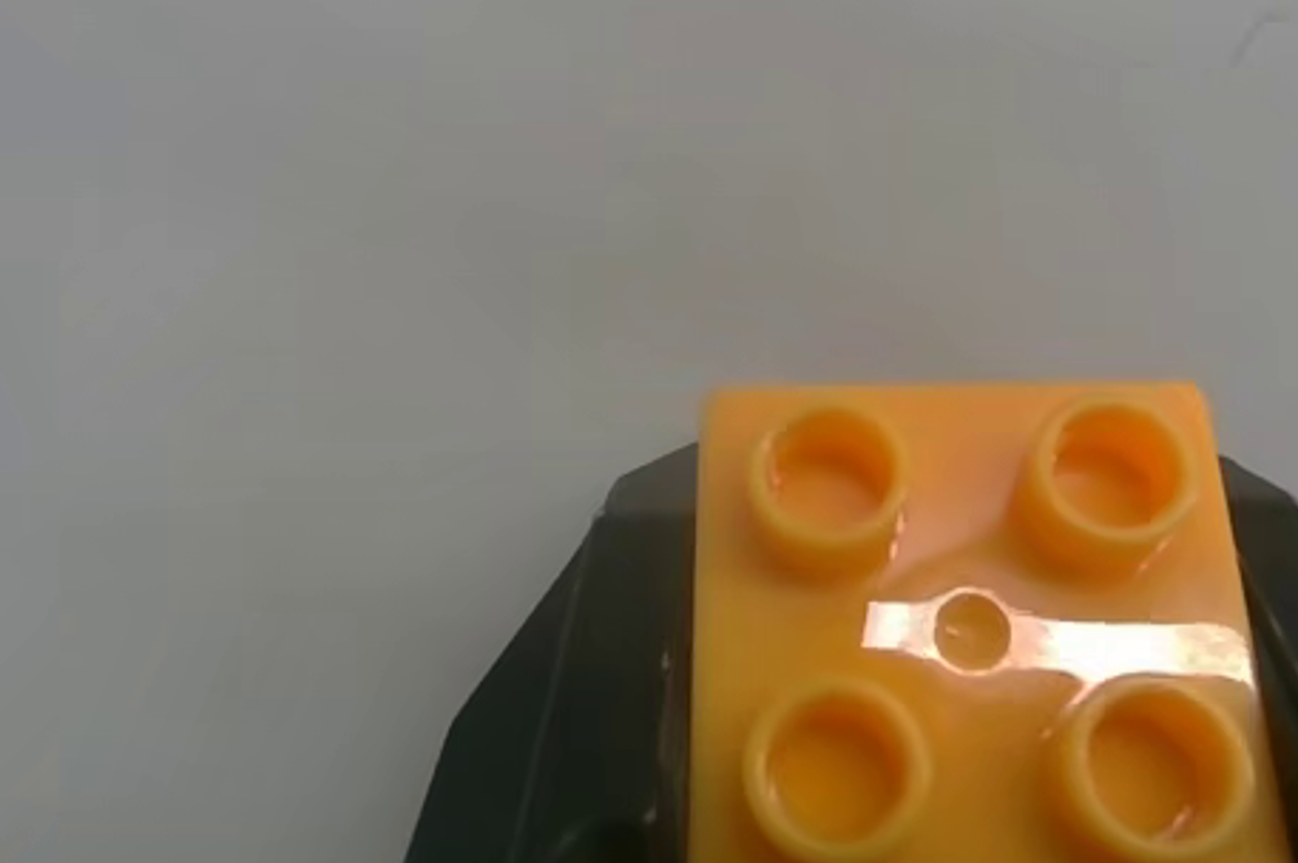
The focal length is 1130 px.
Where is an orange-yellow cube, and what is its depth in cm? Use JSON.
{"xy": [986, 657], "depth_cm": 6.8}
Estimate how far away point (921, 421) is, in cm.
7.4
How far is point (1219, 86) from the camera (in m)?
0.126
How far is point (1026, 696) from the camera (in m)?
0.067
